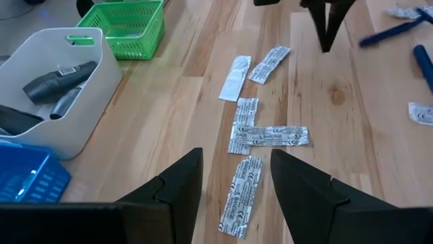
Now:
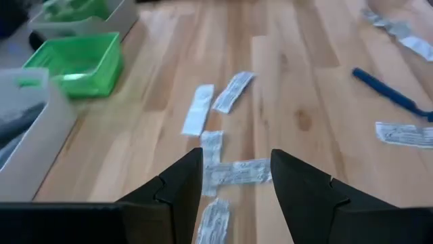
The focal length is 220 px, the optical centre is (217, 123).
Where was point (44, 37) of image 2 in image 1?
[92, 1]
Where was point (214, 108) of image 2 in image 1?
[250, 77]
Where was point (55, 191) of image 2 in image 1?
[105, 138]
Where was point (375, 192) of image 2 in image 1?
[400, 165]
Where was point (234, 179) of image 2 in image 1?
[266, 141]
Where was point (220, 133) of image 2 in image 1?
[256, 100]
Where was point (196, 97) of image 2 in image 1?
[234, 67]
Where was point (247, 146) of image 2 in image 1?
[280, 114]
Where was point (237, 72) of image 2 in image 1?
[274, 47]
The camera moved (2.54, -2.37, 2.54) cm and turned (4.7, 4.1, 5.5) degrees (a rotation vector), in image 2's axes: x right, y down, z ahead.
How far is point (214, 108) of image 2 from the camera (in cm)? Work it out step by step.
Match in image 1: (250, 77)
Lens distortion: small
With the camera's turn undone = (250, 77) rotated by (-4.7, -4.1, -5.5) degrees = (230, 94)
Disparity in x = 230 - 214 = 16 px
Pixels from centre = 230 - 217 = 13 px
Depth = (focal length * move right - pixels from centre * move ahead) / disparity = (220 * 2.54 - 13 * 2.54) / 16 = (558.8 - 33.02) / 16 = 525.78 / 16 = 32.9 cm
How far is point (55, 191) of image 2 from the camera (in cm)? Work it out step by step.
Match in image 1: (105, 138)
Lens distortion: small
With the camera's turn undone = (105, 138) rotated by (-4.7, -4.1, -5.5) degrees = (86, 169)
Disparity in x = 86 - 55 = 31 px
Pixels from centre = 86 - 217 = -131 px
Depth = (focal length * move right - pixels from centre * move ahead) / disparity = (220 * 2.54 - (-131) * 2.54) / 31 = (558.8 - (-332.74)) / 31 = 891.54 / 31 = 28.8 cm
